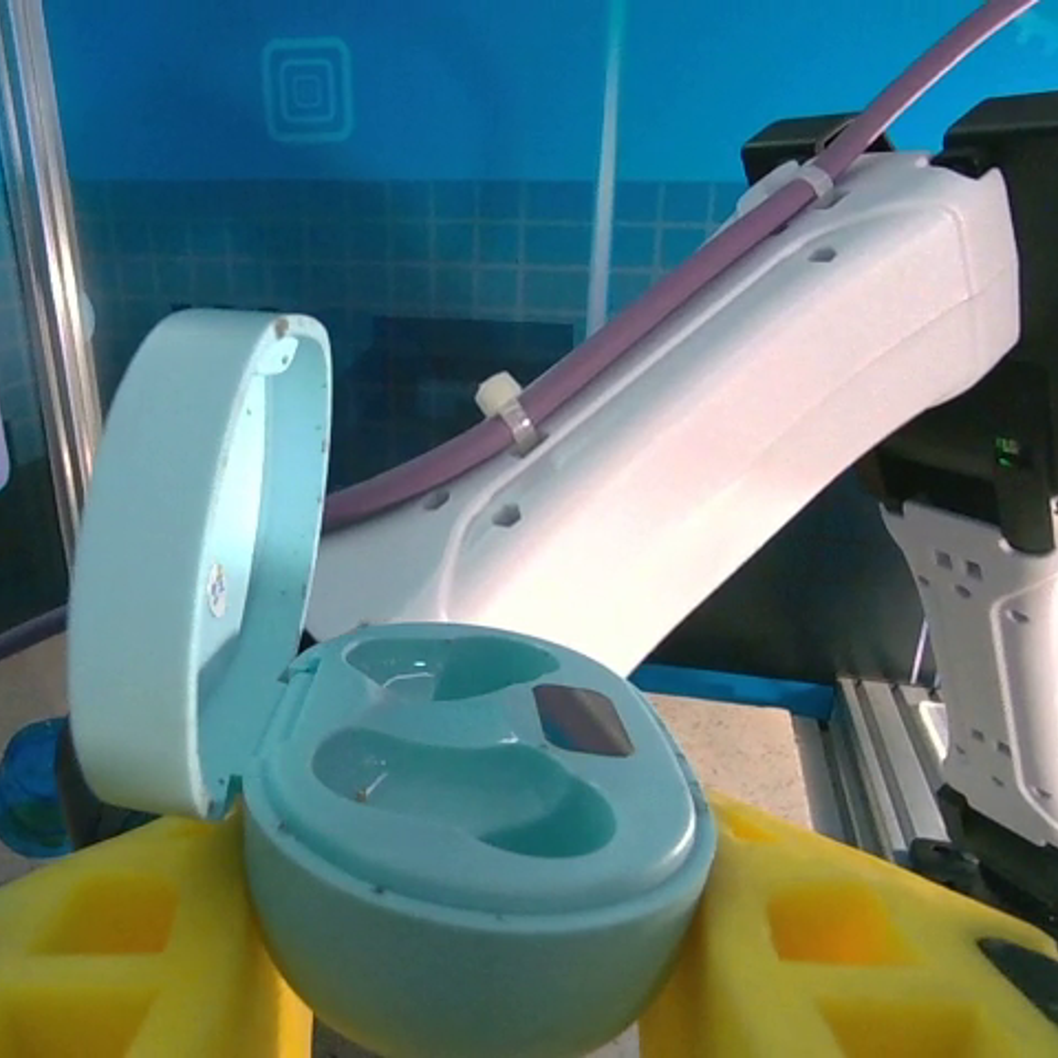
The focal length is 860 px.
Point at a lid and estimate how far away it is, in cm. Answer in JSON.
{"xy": [201, 519], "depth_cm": 6.5}
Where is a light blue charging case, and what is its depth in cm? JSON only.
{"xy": [554, 902], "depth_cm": 6.2}
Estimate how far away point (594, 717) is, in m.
0.09
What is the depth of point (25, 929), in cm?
6.3
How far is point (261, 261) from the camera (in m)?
0.75
